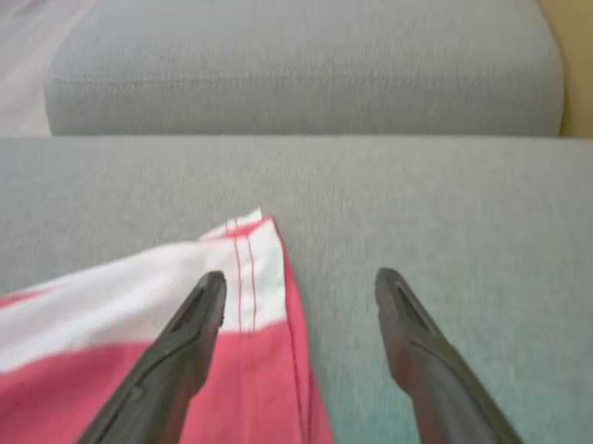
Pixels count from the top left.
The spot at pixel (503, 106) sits 0.364 metres from the camera.
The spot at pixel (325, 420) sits 0.149 metres from the camera.
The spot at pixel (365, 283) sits 0.189 metres from the camera.
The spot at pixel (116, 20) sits 0.476 metres from the camera.
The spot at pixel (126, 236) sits 0.224 metres from the camera.
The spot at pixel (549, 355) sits 0.159 metres from the camera.
